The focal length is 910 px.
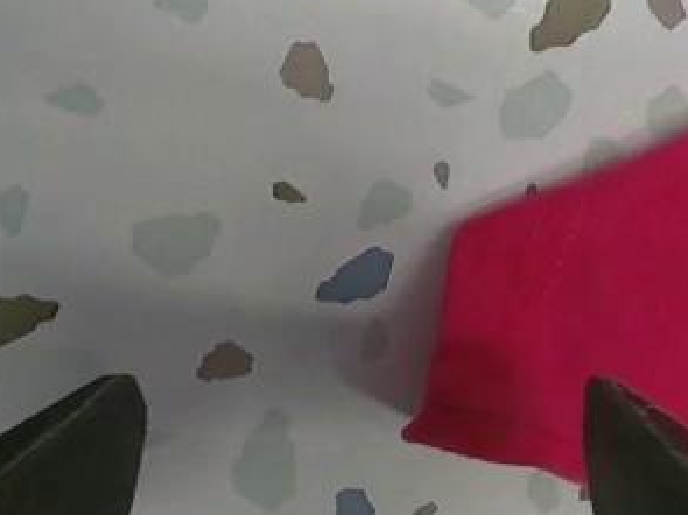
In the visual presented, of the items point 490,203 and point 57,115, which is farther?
point 490,203

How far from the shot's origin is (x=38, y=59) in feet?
0.488

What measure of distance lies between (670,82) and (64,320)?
0.123m

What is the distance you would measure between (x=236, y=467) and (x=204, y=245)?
0.147 ft

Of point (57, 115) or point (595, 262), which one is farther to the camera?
point (595, 262)

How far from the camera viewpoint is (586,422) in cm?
14.4

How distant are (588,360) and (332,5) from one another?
3.44 inches

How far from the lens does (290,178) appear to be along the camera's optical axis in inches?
6.44

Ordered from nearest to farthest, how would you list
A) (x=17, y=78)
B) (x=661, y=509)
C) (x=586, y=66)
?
(x=661, y=509) → (x=17, y=78) → (x=586, y=66)

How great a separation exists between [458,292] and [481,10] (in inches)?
2.09

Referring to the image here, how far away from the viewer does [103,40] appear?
15.0 cm

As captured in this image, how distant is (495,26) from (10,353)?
0.104 metres

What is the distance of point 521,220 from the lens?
0.174 m

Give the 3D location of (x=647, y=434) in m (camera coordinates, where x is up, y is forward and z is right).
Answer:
(-0.022, 0.111, 0.038)

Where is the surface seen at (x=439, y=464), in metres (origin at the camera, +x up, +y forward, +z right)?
(-0.043, 0.188, 0.020)

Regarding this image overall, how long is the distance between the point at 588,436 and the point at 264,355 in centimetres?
6.3

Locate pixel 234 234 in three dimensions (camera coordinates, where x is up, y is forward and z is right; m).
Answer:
(0.004, 0.164, -0.019)

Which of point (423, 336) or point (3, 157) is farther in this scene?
point (423, 336)

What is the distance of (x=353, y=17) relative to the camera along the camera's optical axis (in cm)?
15.8

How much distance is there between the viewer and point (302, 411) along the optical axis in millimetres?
177

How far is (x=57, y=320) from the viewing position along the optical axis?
0.161 meters

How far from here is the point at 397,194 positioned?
16.9 centimetres

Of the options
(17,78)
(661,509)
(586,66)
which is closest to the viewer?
(661,509)
